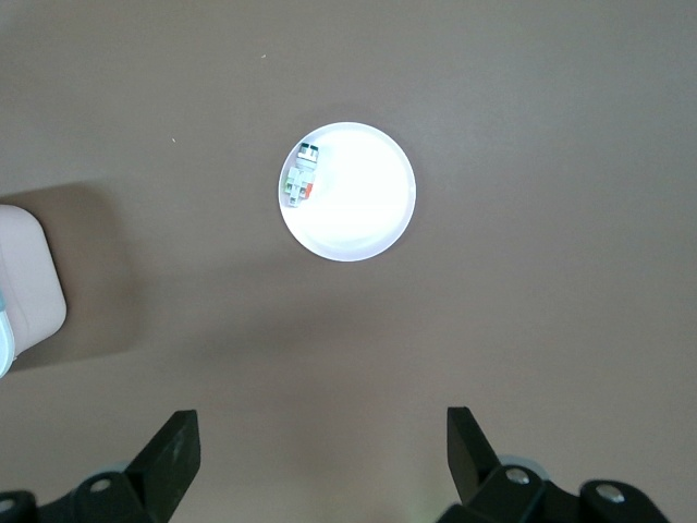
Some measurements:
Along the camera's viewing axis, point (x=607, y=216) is 23 in out.
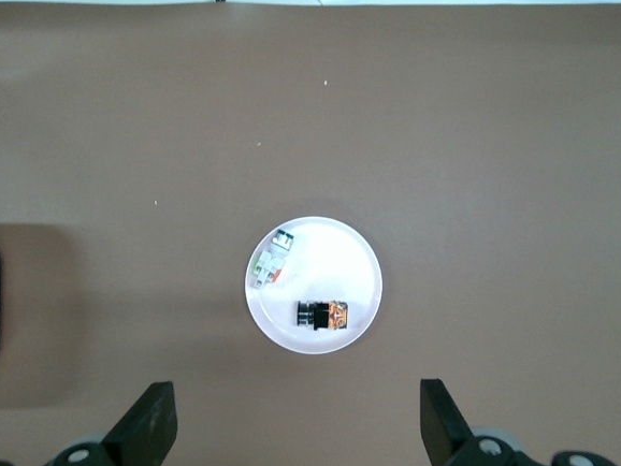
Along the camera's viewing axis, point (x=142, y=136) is 24 in out.
